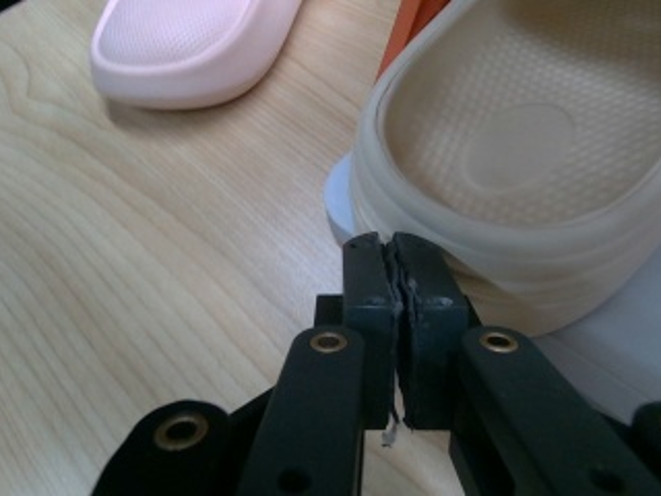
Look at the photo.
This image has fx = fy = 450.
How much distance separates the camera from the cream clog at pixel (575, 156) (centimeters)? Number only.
11.9

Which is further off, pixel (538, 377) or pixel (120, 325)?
pixel (120, 325)

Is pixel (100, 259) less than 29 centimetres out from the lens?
Yes.

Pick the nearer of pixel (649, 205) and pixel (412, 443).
pixel (649, 205)

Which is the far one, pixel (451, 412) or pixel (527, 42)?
pixel (527, 42)

